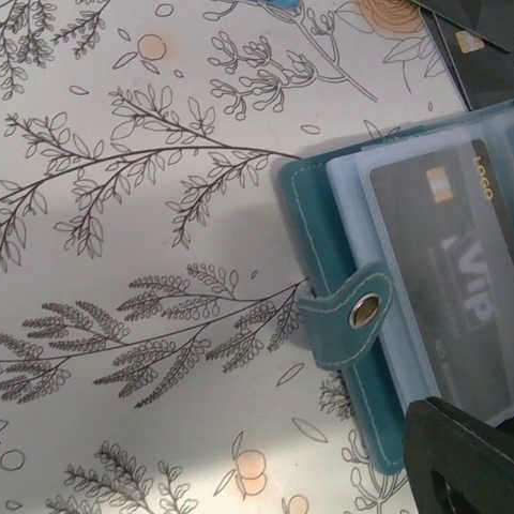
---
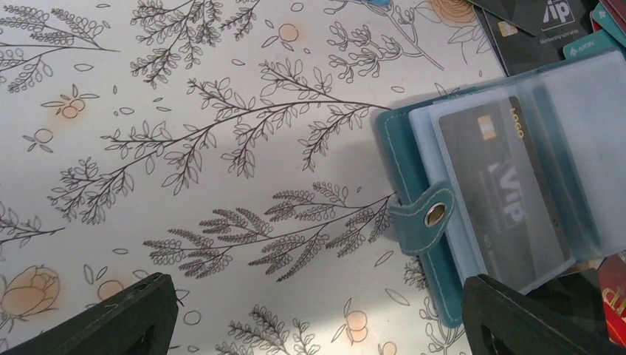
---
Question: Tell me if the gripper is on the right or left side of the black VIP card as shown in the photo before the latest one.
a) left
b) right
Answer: a

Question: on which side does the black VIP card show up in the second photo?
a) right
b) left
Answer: a

